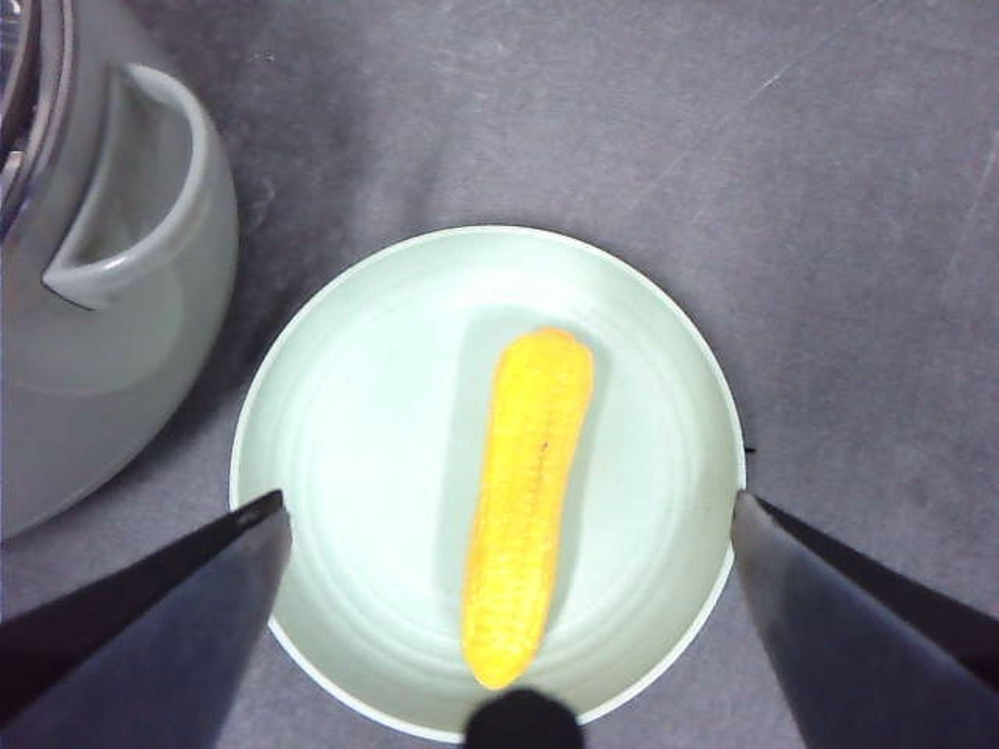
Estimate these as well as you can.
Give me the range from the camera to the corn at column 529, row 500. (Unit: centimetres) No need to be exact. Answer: Around 26 centimetres.
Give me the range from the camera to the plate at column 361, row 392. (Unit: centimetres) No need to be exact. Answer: Around 30 centimetres.
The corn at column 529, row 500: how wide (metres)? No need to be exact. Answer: Maybe 0.03 metres.
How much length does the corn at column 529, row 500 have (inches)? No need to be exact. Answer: Somewhere around 5 inches.
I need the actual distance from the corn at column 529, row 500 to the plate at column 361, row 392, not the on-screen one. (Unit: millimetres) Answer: Estimated: 94 millimetres.
